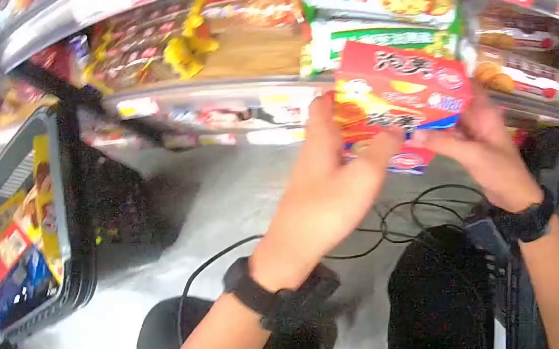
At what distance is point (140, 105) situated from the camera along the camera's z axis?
52.3 cm

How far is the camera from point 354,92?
259mm

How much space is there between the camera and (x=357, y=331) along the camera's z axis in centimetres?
68.3

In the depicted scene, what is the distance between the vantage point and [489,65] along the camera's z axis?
335 millimetres

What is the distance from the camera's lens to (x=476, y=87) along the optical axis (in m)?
0.264

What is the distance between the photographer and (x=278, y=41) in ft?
1.483

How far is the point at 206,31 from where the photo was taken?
18.23 inches

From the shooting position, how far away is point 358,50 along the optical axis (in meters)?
0.252

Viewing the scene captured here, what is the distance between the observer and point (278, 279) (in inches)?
7.98
